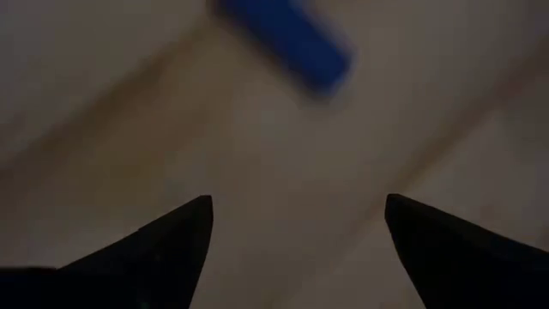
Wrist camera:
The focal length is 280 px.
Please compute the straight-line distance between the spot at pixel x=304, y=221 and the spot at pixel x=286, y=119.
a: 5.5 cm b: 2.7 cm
a
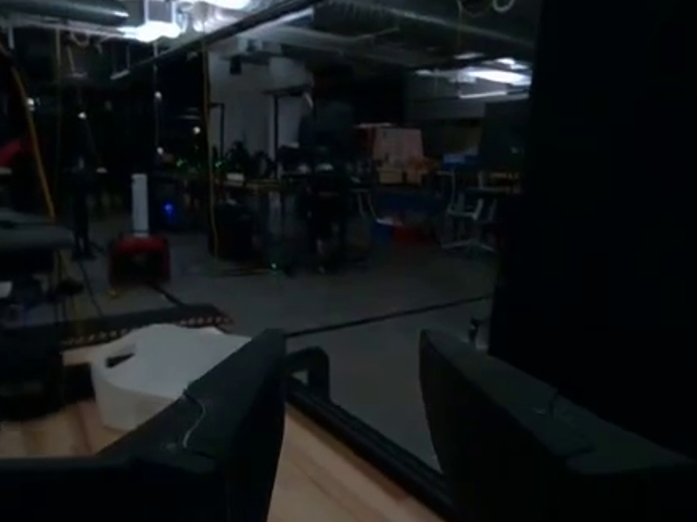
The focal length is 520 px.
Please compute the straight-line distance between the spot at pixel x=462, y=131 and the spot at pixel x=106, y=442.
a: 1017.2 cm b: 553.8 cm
b
